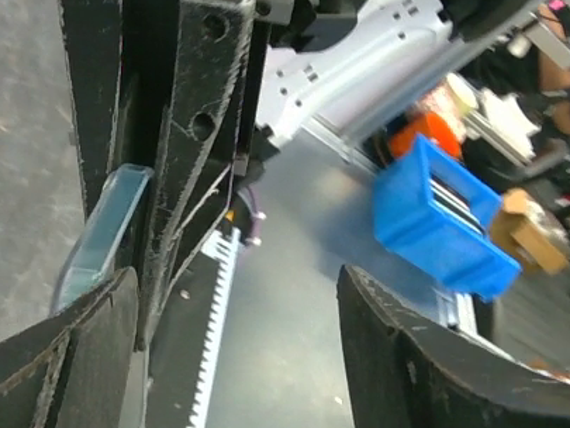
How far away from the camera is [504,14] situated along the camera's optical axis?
48.6 centimetres

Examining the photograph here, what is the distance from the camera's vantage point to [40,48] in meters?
0.589

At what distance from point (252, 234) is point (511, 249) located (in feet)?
9.490

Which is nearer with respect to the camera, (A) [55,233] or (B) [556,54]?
(A) [55,233]

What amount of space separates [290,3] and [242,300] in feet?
1.505

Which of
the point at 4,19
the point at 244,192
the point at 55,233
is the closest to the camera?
the point at 55,233

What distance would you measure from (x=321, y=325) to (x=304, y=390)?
92mm

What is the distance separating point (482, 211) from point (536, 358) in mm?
2272

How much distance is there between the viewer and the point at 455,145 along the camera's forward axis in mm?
948

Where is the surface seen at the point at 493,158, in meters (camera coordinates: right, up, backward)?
(0.570, 0.154, -1.558)

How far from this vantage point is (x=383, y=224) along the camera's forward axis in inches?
33.06

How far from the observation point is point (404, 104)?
0.868 meters

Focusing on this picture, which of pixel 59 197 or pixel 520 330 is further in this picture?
pixel 520 330

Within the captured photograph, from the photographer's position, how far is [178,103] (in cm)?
17.7

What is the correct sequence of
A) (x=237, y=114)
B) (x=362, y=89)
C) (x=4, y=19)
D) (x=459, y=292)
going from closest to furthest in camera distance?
(x=237, y=114) < (x=4, y=19) < (x=362, y=89) < (x=459, y=292)

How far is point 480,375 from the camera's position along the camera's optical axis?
7.6 cm

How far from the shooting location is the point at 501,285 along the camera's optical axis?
2.908 ft

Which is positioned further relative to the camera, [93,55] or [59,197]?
[59,197]

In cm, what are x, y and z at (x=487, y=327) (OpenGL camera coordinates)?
(34.9, -19.6, -98.6)

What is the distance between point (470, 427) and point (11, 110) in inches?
22.17

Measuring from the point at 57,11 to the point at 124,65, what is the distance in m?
0.544

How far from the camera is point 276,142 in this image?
1.694 ft

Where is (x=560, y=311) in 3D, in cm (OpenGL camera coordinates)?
(163.2, -58.0, -340.4)
